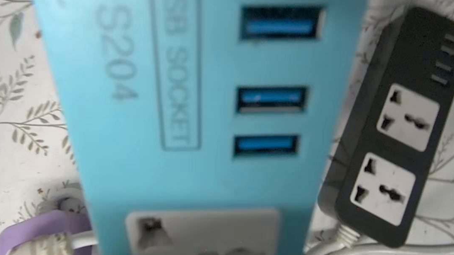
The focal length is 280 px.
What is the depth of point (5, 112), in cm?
23.5
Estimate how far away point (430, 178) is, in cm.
21.5
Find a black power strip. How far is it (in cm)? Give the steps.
Location: (376, 177)
Edges: (357, 231), (434, 12)
Size in the image = sqrt((434 - 357)^2 + (231 - 12)^2) = 232 px
True size: about 15.6 cm
Distance = focal length * true size / size in the image = 280 * 15.6 / 232 = 18.8 cm
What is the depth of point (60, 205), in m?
0.220
